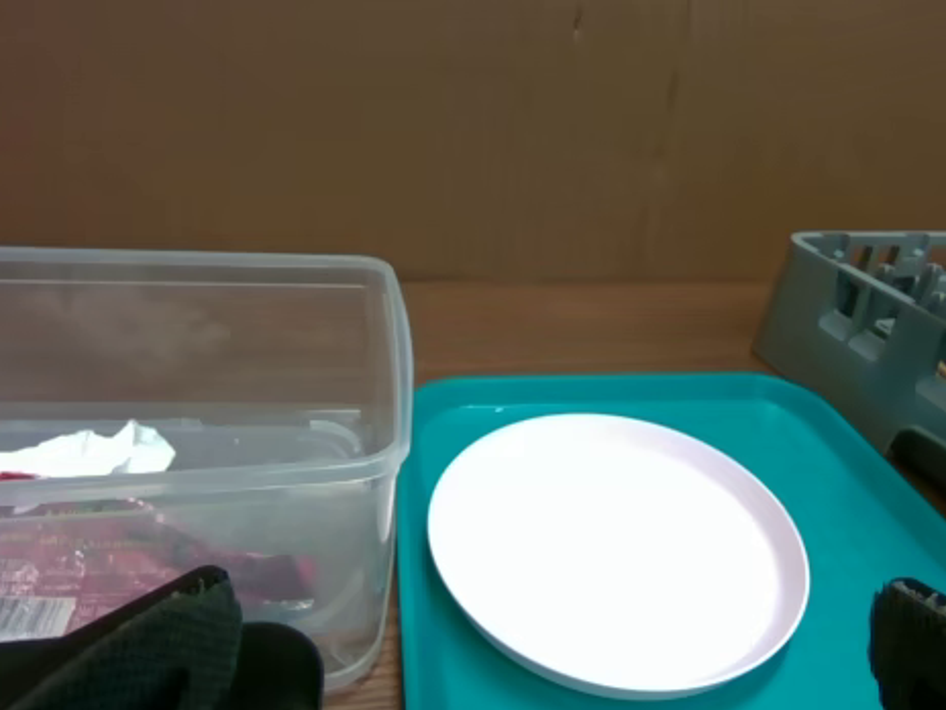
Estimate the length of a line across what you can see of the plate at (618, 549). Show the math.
Physical size ≈ 18.2 cm
Edge pixels: (433, 556), (806, 556)
Size in the image = 806 - 433 = 373 px
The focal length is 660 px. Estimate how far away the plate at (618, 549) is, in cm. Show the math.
Distance from the camera = focal length × physical size / size in the image = 660 × 18.2 / 373 = 32.2 cm
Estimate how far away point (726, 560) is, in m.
0.337
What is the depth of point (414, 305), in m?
0.564
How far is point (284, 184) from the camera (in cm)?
53.7
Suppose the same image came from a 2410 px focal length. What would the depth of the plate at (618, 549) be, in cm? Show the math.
Distance from the camera = focal length × physical size / size in the image = 2410 × 18.2 / 373 = 117.6 cm
